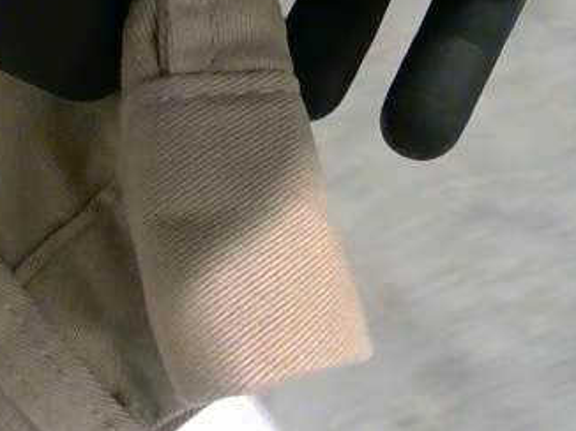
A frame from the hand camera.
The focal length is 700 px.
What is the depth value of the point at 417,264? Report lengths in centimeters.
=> ~59.0 centimeters.
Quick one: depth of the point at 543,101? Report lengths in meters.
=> ~0.545 meters.
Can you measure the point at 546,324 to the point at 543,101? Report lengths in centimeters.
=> ~17.1 centimeters.
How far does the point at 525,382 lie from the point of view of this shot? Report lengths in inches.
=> ~22.9 inches.
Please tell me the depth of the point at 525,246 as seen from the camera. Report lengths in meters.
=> ~0.565 meters.
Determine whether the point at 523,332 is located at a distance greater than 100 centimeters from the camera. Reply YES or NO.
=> NO.
